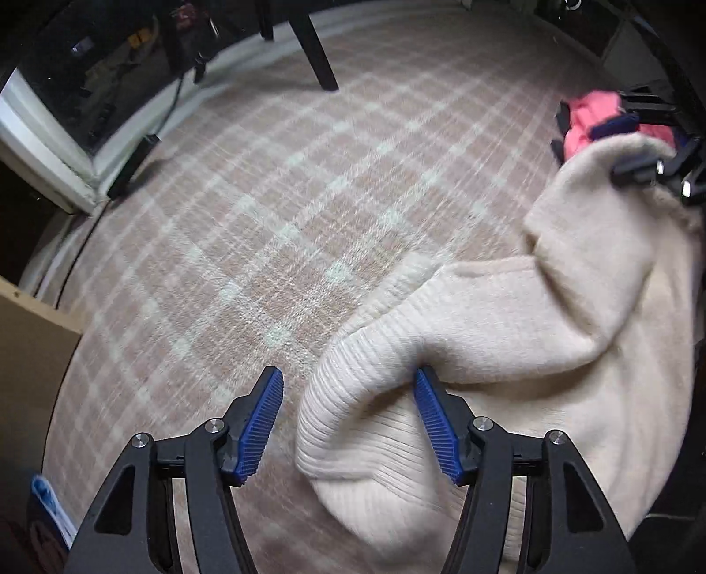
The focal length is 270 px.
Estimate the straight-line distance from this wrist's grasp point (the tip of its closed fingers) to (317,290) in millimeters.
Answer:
43

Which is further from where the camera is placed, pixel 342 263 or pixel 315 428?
pixel 342 263

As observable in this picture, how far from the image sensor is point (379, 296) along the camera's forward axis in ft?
0.443

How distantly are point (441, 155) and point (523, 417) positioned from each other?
175 millimetres

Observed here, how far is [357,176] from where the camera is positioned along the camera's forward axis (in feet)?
0.505

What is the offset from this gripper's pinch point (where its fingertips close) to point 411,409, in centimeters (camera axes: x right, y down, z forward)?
(2.8, 1.7, -1.2)

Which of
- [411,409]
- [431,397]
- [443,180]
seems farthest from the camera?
[443,180]

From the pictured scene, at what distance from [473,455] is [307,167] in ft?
0.561

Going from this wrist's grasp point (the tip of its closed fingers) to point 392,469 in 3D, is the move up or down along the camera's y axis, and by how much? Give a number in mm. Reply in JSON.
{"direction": "down", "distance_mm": 49}

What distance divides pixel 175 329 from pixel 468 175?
0.207 metres

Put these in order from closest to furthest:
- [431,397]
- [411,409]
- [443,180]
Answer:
1. [431,397]
2. [411,409]
3. [443,180]

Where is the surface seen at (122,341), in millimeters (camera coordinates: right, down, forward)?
(-153, 28, 132)

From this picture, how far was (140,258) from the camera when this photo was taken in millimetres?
147

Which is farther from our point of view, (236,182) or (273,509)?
(236,182)

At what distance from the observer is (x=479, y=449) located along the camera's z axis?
66 millimetres

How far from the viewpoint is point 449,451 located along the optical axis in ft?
0.228

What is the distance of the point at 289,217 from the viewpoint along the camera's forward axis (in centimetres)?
14.8

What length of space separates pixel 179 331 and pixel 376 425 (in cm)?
11.8

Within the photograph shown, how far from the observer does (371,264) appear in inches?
5.54

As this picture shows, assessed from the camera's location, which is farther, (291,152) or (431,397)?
(291,152)

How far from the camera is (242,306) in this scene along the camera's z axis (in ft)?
0.444

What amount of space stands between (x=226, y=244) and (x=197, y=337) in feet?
0.183

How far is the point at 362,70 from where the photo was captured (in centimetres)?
18.9

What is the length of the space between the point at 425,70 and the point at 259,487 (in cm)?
35.5

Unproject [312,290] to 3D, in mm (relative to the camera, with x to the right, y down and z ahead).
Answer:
(-20, -4, 138)

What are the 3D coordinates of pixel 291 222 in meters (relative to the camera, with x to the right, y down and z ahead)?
(-0.034, -0.043, 0.147)

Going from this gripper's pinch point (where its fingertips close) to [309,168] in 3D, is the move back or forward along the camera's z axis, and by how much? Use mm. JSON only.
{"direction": "forward", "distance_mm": 26}
